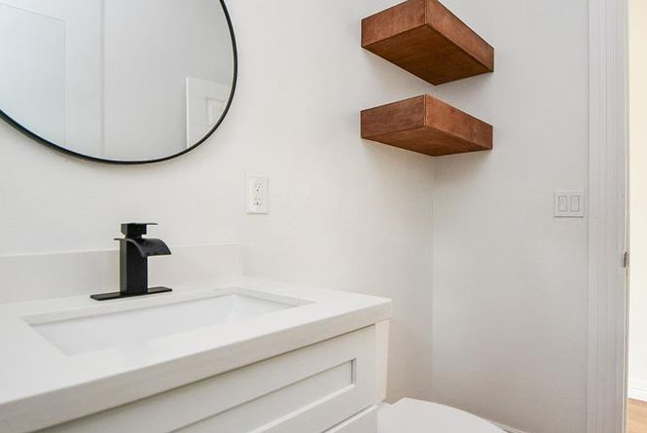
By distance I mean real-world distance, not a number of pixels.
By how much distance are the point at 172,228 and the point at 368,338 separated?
0.60 meters

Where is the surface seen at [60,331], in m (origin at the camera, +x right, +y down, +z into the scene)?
(-0.45, 0.20, 0.80)

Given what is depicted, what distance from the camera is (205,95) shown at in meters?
1.18

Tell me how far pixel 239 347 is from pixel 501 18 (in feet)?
6.17

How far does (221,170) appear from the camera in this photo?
1234mm

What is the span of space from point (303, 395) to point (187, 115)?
0.78 meters

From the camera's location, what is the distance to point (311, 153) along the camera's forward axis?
58.0 inches

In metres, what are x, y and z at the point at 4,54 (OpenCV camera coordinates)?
(-0.60, -0.31, 0.90)

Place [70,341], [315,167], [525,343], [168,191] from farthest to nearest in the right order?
[525,343] → [315,167] → [168,191] → [70,341]

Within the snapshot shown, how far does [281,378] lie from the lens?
646mm

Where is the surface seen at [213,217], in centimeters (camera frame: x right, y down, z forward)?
(-29, 0, 121)

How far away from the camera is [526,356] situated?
1.74 meters

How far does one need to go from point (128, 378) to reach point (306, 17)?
1304mm

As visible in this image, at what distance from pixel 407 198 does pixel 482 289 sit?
53cm

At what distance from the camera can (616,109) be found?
4.98 feet

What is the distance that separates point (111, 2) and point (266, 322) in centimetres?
85

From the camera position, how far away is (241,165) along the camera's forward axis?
1.28 metres

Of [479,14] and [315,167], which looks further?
[479,14]

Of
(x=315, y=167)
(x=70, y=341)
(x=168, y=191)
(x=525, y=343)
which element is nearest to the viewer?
(x=70, y=341)

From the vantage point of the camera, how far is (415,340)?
6.29ft

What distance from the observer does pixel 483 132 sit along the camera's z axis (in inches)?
70.2

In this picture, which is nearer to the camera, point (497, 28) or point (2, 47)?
point (2, 47)

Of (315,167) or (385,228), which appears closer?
(315,167)
